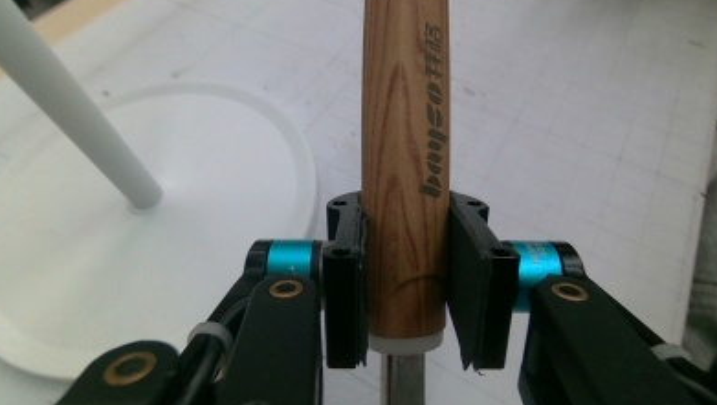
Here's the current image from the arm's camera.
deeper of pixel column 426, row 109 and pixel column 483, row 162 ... Pixel column 483, row 162
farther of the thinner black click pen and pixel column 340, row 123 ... Thinner black click pen not visible
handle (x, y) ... column 404, row 171
